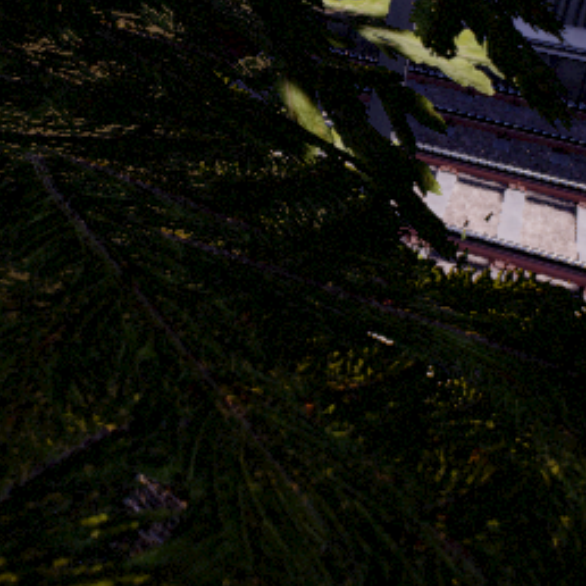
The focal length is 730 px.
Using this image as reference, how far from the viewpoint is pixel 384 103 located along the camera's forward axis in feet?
10.7

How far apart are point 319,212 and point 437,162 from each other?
296 inches

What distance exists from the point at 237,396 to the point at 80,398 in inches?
5.7

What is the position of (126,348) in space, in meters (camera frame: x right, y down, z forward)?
(-0.16, 0.05, 0.70)

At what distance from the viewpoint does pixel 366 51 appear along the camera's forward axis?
9953mm

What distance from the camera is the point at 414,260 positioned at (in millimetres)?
1724

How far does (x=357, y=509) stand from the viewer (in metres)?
0.62

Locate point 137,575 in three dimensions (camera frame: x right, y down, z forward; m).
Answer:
(-0.10, 0.18, 0.52)

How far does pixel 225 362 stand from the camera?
74 cm

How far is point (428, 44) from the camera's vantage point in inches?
65.7

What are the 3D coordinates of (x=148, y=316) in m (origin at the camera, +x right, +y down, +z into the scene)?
(-0.15, 0.02, 0.76)

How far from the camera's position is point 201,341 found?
753 mm

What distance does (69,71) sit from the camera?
1391mm

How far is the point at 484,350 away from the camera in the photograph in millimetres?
953
